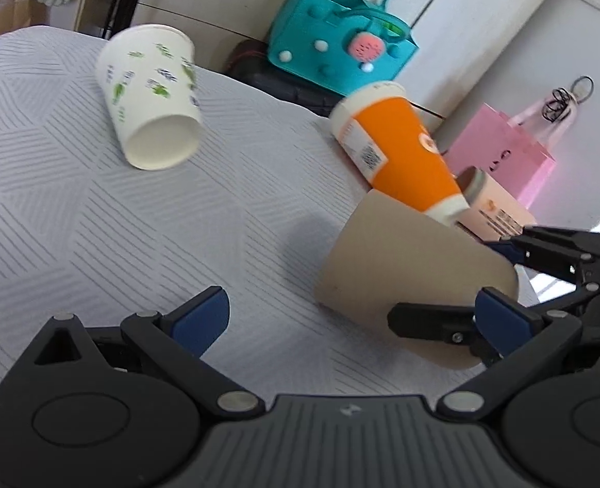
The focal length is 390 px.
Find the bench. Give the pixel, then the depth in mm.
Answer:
(60, 217), 176 mm

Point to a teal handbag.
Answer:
(344, 37)

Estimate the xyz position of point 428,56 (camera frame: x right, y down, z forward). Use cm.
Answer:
(36.6, -54.3, 97.6)

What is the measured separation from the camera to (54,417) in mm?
53

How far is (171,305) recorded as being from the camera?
18.5cm

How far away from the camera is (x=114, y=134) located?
227 millimetres

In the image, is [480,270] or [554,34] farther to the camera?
[554,34]

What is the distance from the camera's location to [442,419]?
5.7 cm

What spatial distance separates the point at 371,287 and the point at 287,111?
227 millimetres

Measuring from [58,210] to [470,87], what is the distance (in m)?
1.25

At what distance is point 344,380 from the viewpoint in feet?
0.68

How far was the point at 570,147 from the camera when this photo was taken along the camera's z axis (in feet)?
2.53

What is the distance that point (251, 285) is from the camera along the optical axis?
0.22 meters

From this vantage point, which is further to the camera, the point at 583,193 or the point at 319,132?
the point at 583,193

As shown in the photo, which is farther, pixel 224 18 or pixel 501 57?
pixel 501 57

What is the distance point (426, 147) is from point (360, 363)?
187 millimetres

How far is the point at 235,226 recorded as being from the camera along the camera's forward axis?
237mm

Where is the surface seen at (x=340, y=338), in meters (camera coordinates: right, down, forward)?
(0.023, 0.056, 0.224)

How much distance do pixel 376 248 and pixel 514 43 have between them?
3.937 ft
